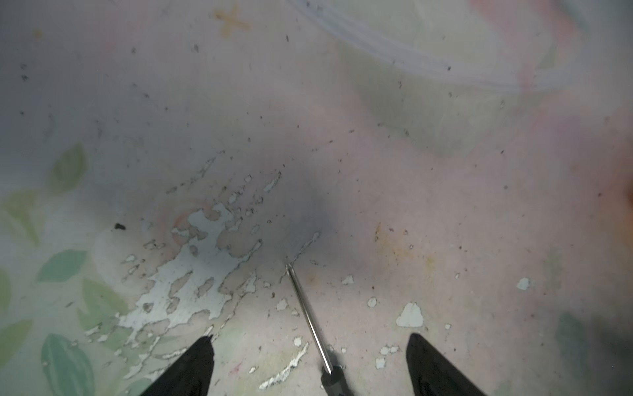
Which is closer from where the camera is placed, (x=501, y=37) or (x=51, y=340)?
(x=51, y=340)

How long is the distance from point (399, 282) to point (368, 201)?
59 mm

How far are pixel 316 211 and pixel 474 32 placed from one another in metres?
0.18

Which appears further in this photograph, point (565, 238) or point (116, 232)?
point (565, 238)

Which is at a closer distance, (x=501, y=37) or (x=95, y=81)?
(x=95, y=81)

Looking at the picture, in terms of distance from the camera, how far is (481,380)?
17.0 centimetres

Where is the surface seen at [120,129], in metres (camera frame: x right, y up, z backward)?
(-0.117, 0.048, -0.137)

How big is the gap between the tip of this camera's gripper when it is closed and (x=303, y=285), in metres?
0.06

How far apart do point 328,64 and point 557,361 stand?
286 millimetres

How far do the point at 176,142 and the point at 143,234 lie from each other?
57mm

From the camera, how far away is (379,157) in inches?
6.38

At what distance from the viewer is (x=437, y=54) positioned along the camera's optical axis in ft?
0.56

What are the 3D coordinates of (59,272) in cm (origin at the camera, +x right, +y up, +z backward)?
(-14.8, -3.3, -13.0)

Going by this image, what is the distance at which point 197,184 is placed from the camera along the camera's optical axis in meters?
0.14

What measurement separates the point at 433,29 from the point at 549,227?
17.6cm

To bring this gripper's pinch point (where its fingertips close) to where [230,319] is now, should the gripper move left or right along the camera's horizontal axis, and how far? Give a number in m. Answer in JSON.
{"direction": "left", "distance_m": 0.051}

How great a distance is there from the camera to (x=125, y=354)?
134 millimetres

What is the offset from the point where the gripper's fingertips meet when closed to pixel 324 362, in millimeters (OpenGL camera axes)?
(11, -46, -58)

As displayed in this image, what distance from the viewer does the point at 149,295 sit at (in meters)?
0.14

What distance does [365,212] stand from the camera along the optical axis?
15.9cm

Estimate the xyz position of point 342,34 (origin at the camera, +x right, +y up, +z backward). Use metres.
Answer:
(0.023, 0.119, -0.160)

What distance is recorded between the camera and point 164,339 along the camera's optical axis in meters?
0.14

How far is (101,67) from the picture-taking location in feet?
0.45

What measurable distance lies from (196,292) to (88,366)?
72mm

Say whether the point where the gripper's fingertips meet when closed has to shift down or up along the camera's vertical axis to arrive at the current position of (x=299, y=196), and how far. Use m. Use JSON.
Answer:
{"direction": "up", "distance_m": 0.060}
